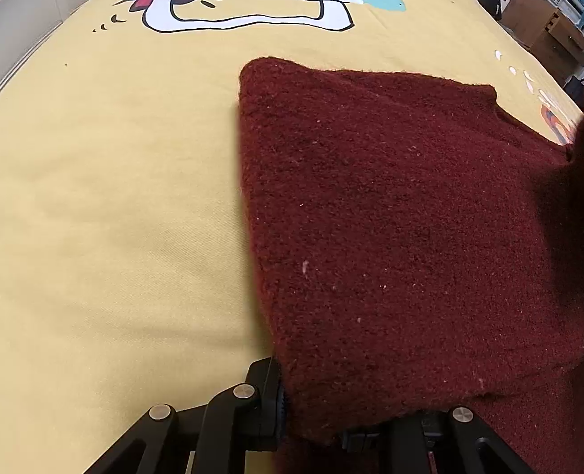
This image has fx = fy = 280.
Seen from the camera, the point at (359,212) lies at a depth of 4.5 inches.
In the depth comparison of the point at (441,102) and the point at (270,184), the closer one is the point at (270,184).
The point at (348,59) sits 7.8 inches from the camera.
